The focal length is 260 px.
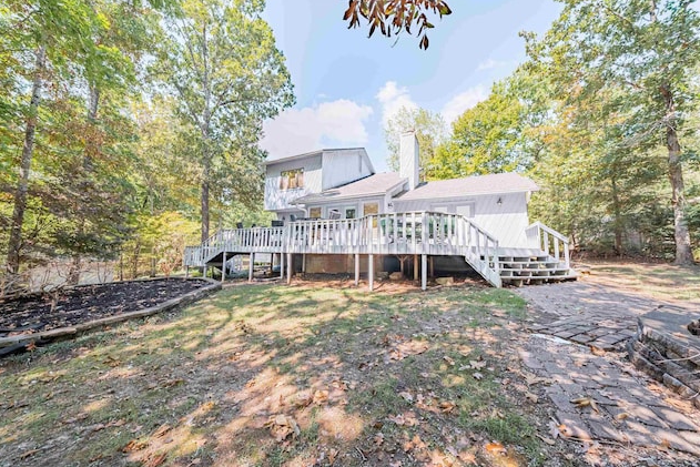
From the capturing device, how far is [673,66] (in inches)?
362

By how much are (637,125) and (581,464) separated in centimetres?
1511

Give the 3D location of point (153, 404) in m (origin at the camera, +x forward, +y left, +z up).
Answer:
(2.58, 1.93, -1.68)

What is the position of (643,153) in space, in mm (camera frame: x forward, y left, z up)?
(11847, -13322, 3624)

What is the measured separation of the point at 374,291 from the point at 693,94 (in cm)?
1417

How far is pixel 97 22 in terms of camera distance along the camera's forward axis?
6.42 m

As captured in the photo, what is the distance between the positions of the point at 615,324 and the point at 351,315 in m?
4.28

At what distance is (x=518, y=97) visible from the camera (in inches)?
794

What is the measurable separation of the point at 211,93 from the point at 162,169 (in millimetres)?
5423

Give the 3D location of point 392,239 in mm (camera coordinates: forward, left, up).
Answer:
(8224, -1322, -171)

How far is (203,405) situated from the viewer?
100 inches

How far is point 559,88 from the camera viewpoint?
12.2m

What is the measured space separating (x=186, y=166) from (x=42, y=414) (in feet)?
48.3

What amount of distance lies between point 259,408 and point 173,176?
17.5 metres

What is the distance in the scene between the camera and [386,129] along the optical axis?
87.9 feet

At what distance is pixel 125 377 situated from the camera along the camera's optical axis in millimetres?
3129

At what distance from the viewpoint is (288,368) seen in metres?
3.19

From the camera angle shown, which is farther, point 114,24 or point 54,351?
point 114,24

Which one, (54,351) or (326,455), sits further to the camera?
(54,351)

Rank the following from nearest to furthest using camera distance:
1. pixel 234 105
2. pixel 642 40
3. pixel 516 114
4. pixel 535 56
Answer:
pixel 642 40, pixel 535 56, pixel 234 105, pixel 516 114

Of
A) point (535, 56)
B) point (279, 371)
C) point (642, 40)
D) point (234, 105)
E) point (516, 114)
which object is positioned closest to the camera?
point (279, 371)

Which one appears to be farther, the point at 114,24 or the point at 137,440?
the point at 114,24

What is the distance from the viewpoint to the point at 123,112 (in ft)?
53.3
